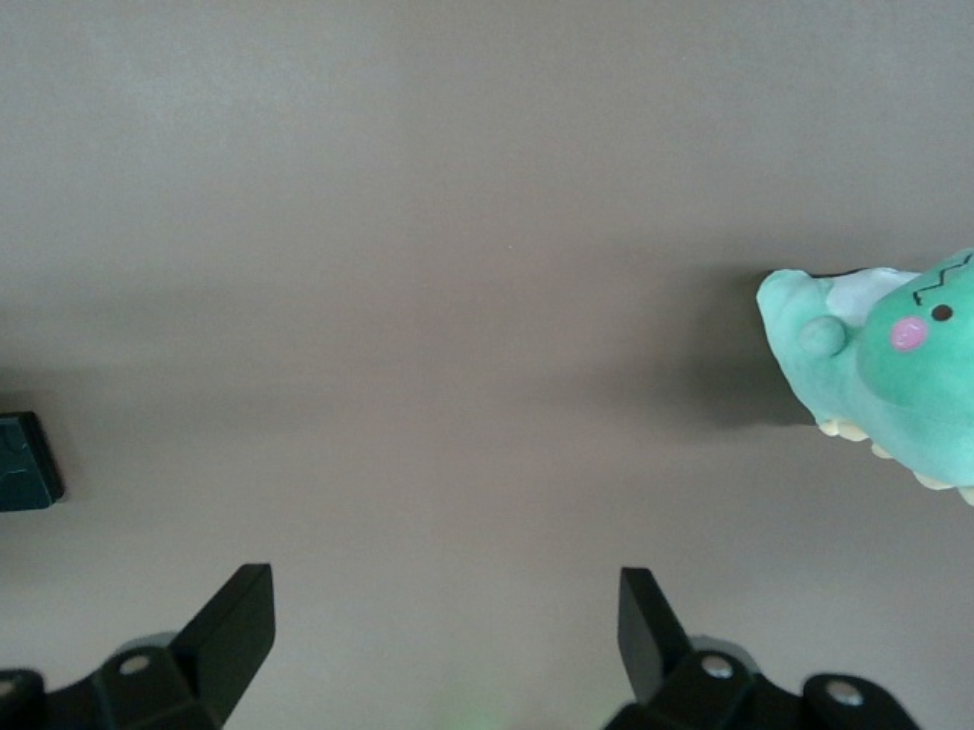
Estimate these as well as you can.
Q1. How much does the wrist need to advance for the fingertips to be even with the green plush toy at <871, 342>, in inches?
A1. 6.3 inches

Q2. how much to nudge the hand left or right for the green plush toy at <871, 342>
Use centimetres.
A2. right by 22.0 centimetres

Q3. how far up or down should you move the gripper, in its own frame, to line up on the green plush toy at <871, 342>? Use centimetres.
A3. up by 5.5 centimetres

